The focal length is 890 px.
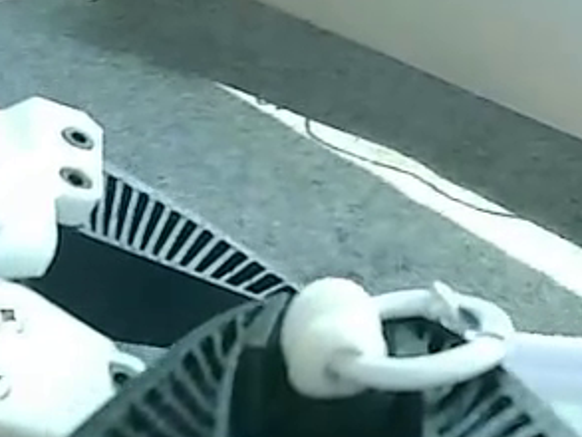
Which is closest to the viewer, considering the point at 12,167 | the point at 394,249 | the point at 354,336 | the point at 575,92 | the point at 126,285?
the point at 354,336

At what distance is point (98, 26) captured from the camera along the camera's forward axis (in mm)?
710

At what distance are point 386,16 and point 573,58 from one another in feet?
0.511

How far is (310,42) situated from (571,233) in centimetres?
28.7

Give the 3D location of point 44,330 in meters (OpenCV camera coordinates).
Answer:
(-0.031, 0.014, 0.121)

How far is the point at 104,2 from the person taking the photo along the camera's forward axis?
2.460 ft

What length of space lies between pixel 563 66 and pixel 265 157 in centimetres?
19.9

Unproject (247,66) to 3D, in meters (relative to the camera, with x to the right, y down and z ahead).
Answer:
(-0.032, -0.111, 0.654)

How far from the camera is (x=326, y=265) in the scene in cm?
46.2

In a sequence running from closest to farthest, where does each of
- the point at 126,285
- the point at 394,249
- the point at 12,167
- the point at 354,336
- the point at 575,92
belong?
the point at 354,336, the point at 12,167, the point at 126,285, the point at 394,249, the point at 575,92

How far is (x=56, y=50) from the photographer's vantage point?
0.674 meters

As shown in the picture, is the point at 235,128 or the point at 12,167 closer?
the point at 12,167

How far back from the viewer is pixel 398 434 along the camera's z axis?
0.374 feet

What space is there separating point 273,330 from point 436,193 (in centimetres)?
41.0

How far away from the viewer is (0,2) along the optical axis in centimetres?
74.5

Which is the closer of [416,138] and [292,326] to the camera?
[292,326]

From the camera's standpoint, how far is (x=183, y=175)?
53.2 cm

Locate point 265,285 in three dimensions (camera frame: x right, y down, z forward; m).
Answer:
(-0.005, 0.013, 0.181)

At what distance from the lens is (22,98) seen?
1.999 ft

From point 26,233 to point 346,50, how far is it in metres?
0.571

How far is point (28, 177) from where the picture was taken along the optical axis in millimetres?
138

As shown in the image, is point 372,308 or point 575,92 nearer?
point 372,308

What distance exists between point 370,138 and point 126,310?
0.409 metres
